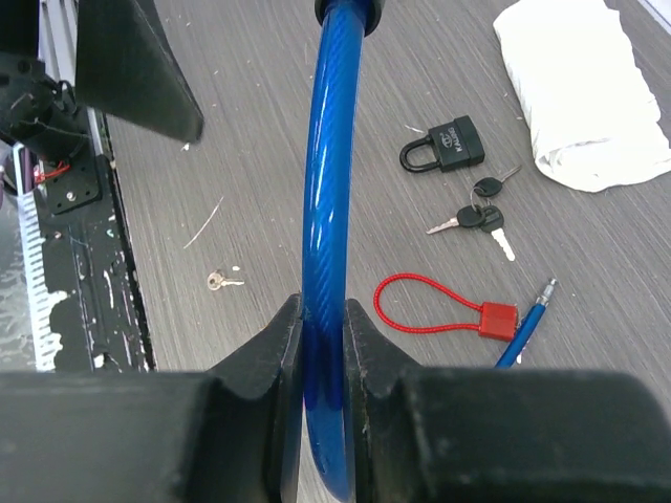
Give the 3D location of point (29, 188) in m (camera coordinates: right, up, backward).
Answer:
(-0.407, 0.092, -0.552)

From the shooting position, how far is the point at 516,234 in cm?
43.9

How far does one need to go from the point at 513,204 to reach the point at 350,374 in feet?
1.396

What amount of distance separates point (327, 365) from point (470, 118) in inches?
16.75

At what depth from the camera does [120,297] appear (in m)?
0.481

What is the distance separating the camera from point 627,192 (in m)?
0.437

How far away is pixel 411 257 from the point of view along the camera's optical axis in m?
0.447

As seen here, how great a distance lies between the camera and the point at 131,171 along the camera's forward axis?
538mm

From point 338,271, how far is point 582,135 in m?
0.412

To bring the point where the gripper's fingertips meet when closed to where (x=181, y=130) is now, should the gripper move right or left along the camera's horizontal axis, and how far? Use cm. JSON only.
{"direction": "left", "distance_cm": 6.2}

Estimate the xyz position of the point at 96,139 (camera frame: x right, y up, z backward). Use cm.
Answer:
(-32.1, 16.0, -56.2)

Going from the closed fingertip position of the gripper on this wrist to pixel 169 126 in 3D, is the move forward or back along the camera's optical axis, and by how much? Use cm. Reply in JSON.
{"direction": "forward", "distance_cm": 3.0}

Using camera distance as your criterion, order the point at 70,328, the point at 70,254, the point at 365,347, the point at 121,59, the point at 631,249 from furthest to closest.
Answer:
1. the point at 70,254
2. the point at 70,328
3. the point at 631,249
4. the point at 121,59
5. the point at 365,347

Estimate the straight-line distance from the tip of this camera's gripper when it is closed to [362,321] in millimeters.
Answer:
35

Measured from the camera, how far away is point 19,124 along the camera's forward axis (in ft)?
1.496

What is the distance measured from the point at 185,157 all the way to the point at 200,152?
2.2cm

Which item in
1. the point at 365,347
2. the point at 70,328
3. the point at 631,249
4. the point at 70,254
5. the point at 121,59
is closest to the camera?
the point at 365,347

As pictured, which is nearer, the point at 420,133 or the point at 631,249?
the point at 631,249

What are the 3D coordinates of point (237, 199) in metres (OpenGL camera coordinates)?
(-0.112, 0.069, -0.501)

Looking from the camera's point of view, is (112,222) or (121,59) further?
(112,222)

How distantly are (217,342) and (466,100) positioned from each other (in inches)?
16.11

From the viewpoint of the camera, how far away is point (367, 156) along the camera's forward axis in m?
0.495

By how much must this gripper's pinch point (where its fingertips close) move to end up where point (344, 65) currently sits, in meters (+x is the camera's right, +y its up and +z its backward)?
(0.006, 0.069, 0.039)

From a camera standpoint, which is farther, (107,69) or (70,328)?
(70,328)

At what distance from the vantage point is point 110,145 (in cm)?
57.6

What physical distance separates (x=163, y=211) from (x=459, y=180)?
14.15 inches

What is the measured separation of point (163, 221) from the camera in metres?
0.507
